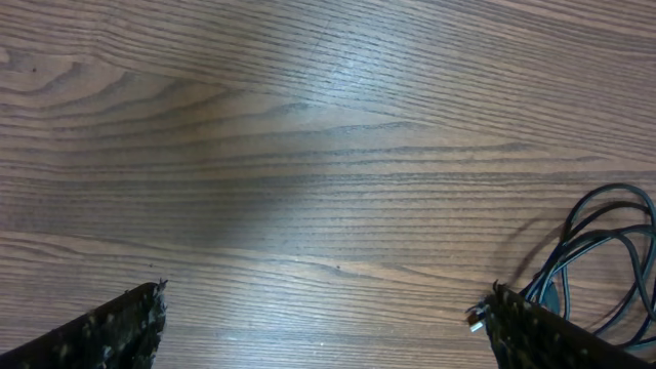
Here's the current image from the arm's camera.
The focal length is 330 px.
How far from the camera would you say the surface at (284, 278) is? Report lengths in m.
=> Somewhere near 0.273 metres.
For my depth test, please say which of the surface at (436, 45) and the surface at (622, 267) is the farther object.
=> The surface at (622, 267).
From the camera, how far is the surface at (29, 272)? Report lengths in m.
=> Its depth is about 0.241 metres.
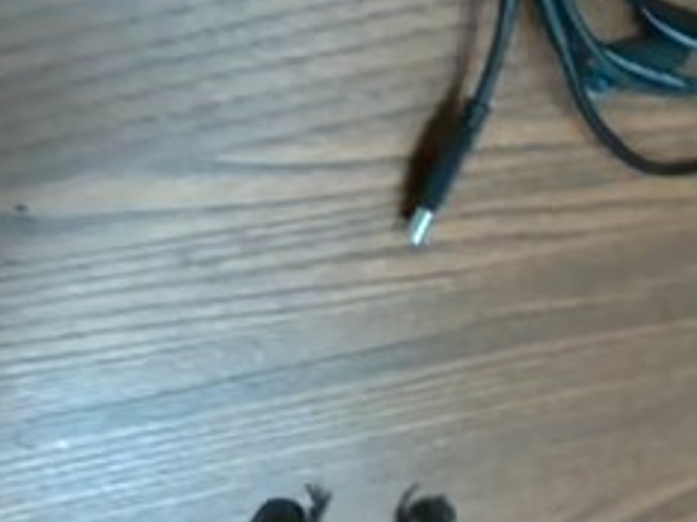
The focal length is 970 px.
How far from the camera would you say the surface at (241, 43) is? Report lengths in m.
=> Somewhere near 0.273 metres.
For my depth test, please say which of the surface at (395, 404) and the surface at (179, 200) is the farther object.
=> The surface at (395, 404).
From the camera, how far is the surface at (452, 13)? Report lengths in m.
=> Its depth is about 0.290 metres.
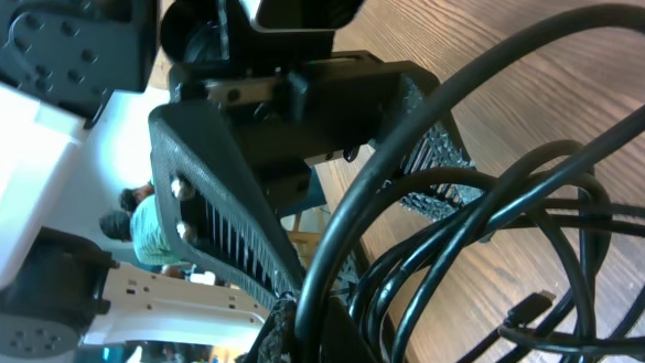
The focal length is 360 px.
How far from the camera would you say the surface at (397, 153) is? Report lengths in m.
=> Somewhere near 0.080 metres.
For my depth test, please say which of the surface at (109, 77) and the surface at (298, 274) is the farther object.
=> The surface at (109, 77).
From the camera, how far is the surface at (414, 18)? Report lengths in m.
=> Its depth is about 0.504 metres.
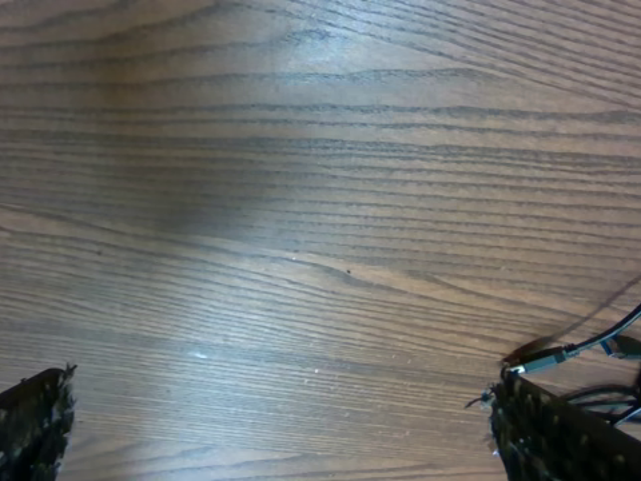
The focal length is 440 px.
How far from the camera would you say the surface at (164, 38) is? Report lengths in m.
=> Somewhere near 0.200 metres.
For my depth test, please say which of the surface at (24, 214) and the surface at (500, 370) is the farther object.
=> The surface at (500, 370).
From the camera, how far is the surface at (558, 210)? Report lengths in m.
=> Its depth is about 0.276 metres.
